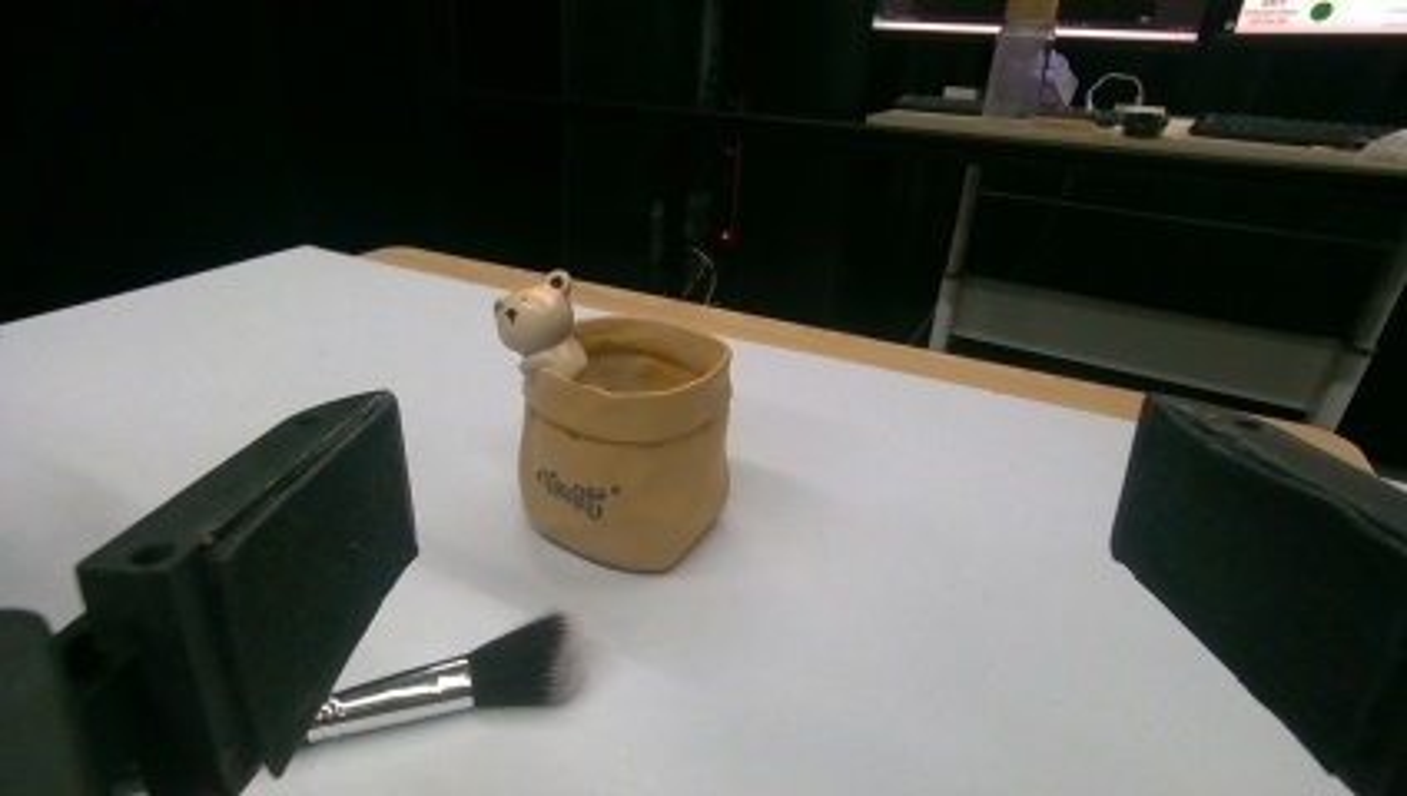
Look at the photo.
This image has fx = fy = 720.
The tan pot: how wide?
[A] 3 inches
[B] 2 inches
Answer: [A] 3 inches
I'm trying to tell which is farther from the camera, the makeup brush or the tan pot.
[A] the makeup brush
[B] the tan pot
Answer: [B] the tan pot
